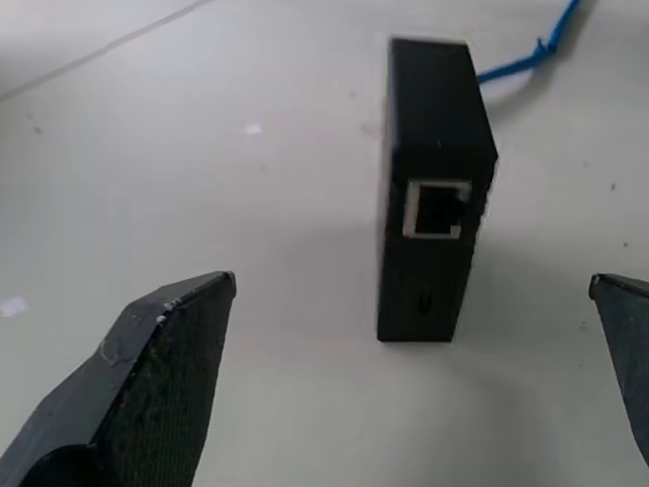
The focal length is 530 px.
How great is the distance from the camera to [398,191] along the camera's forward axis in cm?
9.9

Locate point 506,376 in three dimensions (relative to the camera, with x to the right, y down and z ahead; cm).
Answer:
(4.1, 3.0, 11.7)

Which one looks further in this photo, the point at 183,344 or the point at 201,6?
the point at 201,6

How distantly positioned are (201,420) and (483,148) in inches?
2.55

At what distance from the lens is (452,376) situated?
119 mm

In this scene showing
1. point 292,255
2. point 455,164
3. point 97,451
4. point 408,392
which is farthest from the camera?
point 292,255

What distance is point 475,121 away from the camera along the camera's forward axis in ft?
0.320

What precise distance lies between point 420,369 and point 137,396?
7.3cm

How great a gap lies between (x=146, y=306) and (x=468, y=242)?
0.199 ft

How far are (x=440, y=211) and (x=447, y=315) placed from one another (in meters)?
0.030

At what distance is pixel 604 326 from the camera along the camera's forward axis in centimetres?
9.6

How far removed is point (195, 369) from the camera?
0.081 metres

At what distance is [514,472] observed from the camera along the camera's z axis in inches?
3.95

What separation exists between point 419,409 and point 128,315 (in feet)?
0.218

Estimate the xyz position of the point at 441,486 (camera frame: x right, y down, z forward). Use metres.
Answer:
(0.023, 0.048, 0.101)

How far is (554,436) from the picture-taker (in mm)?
103

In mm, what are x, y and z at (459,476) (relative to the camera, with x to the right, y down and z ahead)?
(27, 46, 102)

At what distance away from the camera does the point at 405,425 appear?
11.2 cm

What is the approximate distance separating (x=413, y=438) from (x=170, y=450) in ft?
0.184

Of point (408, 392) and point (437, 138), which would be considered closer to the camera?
point (437, 138)

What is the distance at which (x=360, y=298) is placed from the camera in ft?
0.451

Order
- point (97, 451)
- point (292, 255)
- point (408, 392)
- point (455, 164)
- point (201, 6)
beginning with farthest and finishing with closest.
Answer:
point (201, 6) > point (292, 255) > point (408, 392) > point (455, 164) > point (97, 451)

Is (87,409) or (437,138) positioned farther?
(437,138)
